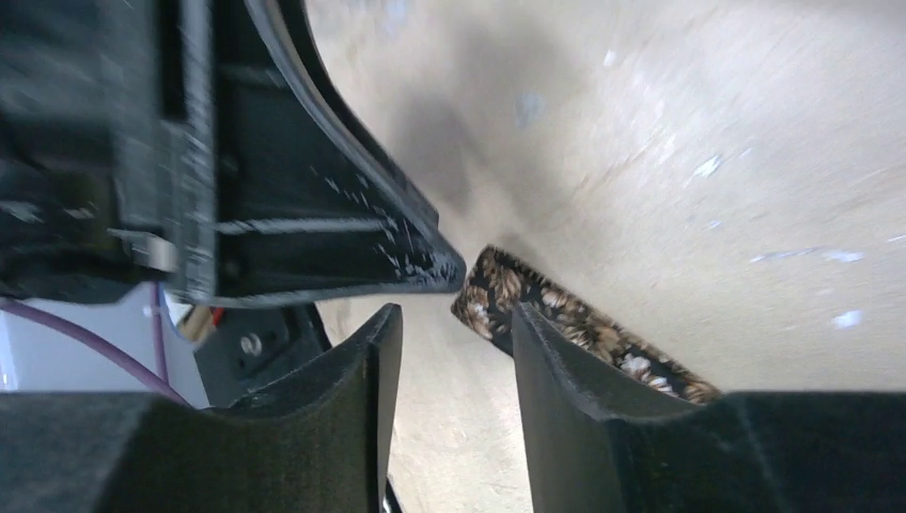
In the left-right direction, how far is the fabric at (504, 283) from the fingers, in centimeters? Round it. Best guess: 2 cm right.
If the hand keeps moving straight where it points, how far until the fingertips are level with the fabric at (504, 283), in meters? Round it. Around 0.04 m forward.
